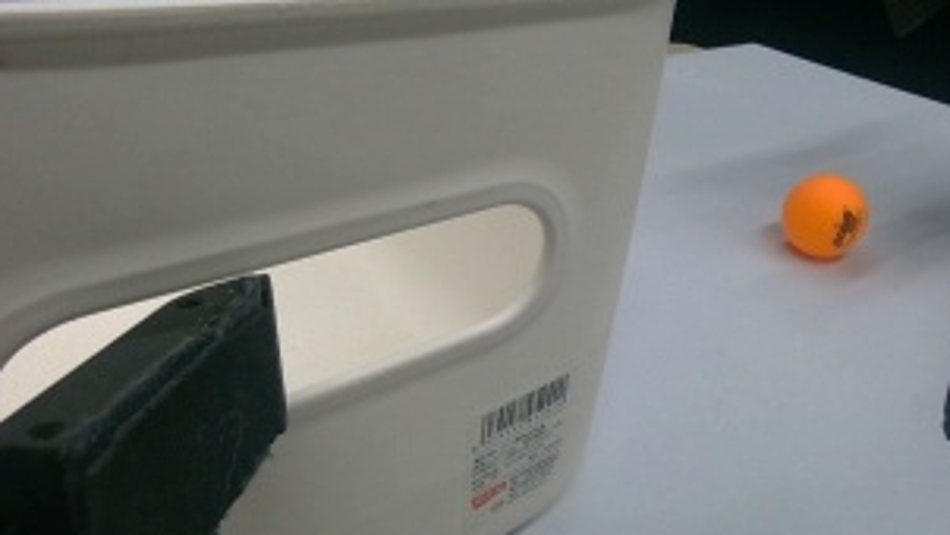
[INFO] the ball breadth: 3.9 centimeters
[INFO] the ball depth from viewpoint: 32.2 centimeters
